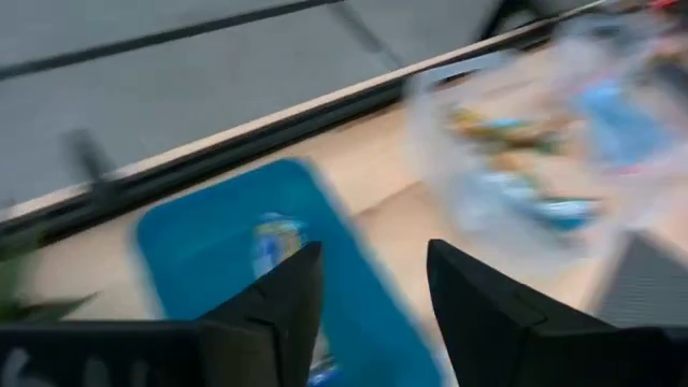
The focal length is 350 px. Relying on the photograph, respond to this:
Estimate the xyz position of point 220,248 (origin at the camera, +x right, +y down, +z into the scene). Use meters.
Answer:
(-0.099, 0.041, 0.273)

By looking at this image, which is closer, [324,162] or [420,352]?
[420,352]

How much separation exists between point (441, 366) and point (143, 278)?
0.21m

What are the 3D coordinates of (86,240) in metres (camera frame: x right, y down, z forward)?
(-0.196, 0.033, 0.259)

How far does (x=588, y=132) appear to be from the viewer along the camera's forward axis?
0.41m

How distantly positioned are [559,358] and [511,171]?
291 millimetres

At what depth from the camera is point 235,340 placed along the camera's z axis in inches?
1.67

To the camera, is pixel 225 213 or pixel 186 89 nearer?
pixel 225 213

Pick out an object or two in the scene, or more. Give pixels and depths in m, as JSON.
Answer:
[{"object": "light blue-white wrapper", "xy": [276, 239], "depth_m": 0.283}]

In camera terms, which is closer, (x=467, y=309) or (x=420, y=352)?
(x=467, y=309)

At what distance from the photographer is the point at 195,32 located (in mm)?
1667

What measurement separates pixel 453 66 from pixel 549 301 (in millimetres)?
301

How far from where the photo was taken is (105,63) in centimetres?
148.1

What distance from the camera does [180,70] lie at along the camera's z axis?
1527mm

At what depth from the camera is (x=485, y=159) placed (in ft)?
0.99

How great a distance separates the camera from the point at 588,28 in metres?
0.42

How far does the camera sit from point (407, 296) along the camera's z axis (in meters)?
0.28

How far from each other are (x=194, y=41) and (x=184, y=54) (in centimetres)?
10.0
